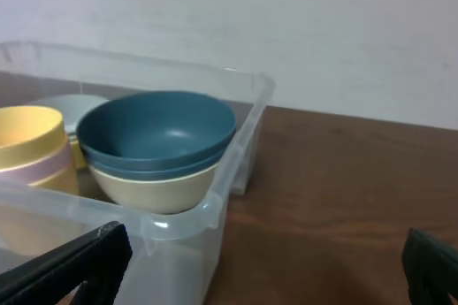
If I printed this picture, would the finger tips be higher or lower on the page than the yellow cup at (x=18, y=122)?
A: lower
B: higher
A
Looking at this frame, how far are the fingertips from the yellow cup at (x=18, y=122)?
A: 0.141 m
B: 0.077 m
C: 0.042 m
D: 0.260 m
D
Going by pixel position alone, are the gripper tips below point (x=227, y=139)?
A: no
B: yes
B
